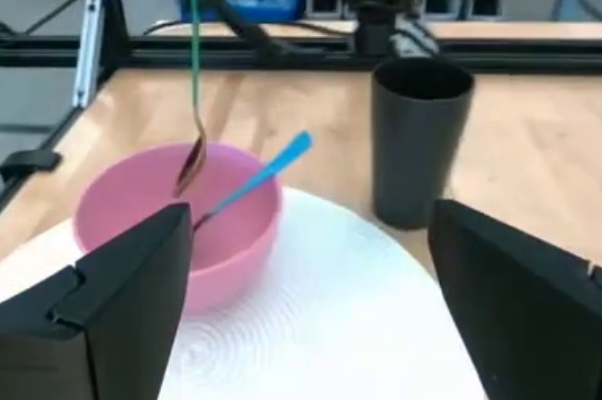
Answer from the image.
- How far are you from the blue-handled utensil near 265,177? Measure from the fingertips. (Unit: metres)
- 0.268 metres.
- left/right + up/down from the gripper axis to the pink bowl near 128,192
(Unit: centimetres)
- Left: 11.4 centimetres and down: 13.1 centimetres.
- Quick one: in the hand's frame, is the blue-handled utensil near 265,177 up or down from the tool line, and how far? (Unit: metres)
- Down: 0.107 metres.
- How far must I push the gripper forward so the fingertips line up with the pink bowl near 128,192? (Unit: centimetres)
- 26.6 centimetres.
